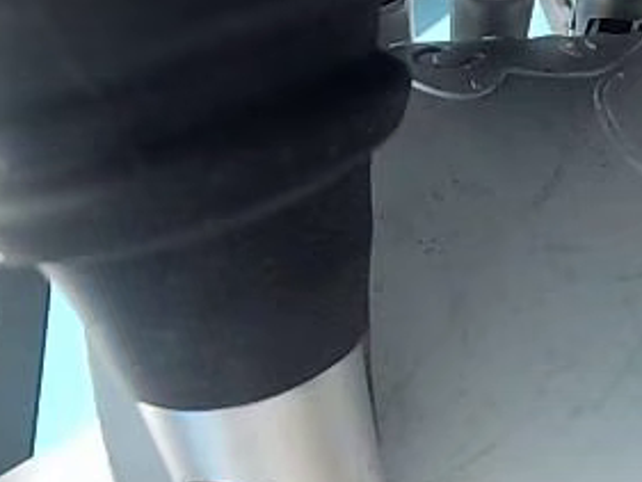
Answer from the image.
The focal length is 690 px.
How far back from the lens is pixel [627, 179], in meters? 0.094
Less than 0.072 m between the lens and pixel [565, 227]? No
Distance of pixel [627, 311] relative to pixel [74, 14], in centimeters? 7.4
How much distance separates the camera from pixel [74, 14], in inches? 2.0
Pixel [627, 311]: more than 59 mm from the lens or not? Yes
